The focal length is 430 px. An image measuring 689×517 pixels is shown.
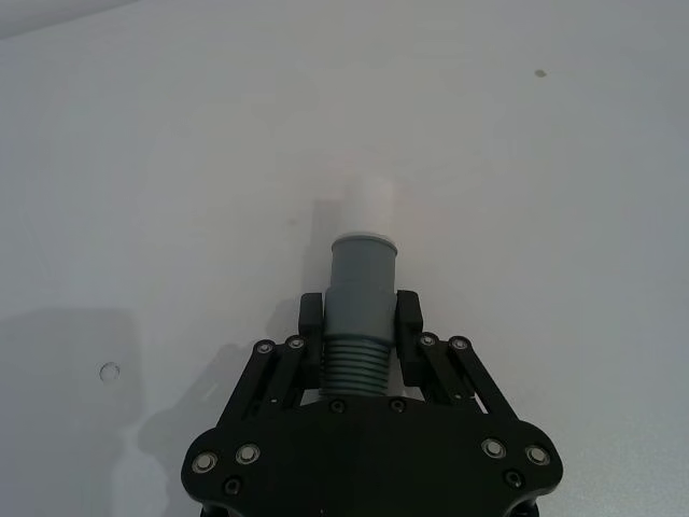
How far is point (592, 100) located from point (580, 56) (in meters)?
0.030

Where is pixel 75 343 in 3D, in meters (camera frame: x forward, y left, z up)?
(0.176, 0.112, -0.035)

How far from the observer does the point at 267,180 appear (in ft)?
0.670

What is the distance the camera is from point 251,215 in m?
0.198

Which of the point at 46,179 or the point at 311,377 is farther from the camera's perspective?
the point at 46,179

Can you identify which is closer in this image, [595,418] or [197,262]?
[595,418]

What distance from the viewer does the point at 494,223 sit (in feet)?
0.602

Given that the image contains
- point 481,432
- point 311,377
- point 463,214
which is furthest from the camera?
point 463,214

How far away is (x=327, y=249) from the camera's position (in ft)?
0.621

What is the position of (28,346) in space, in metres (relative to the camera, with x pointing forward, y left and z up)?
(0.175, 0.132, -0.036)

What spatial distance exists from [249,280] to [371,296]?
6.1 centimetres

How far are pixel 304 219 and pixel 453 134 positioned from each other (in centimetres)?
8.3

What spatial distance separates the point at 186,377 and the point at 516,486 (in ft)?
0.423

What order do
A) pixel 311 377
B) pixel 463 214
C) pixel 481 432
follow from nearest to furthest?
pixel 481 432 → pixel 311 377 → pixel 463 214

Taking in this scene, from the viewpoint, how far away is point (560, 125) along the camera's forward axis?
0.662 ft

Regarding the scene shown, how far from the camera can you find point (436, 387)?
133mm

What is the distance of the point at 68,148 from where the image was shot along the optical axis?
22.3 centimetres

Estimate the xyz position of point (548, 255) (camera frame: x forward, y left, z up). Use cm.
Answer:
(17.6, -8.6, 0.2)

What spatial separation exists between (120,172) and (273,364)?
5.51 inches

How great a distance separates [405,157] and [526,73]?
0.267 feet

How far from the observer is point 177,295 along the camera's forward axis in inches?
7.26

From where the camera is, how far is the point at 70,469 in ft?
0.519

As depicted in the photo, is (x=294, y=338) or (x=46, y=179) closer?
(x=294, y=338)
